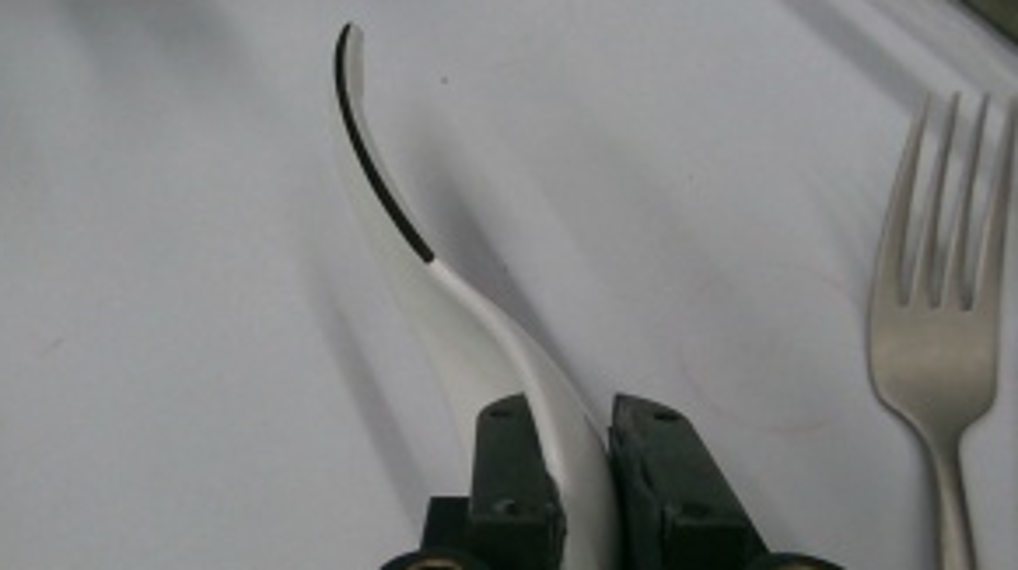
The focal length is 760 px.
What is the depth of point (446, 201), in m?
0.18
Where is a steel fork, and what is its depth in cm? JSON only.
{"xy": [935, 298], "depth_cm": 15.3}
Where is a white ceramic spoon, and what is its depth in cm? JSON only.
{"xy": [446, 302], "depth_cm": 11.8}
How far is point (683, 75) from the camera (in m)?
0.19
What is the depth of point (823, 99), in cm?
18.0
